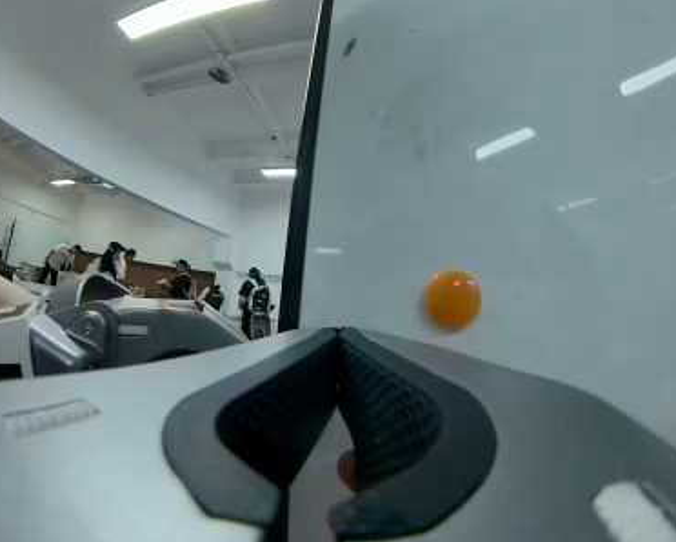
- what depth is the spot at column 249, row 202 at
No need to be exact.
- Approx. 16 feet
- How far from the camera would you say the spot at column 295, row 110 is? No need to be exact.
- Approx. 10 feet
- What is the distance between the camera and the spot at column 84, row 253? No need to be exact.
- Approx. 17 feet
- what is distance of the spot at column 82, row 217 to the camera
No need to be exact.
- Approx. 17 feet
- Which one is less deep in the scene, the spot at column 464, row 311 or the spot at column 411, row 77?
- The spot at column 464, row 311
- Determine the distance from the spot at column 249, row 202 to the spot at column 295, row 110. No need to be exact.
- Approx. 7 feet
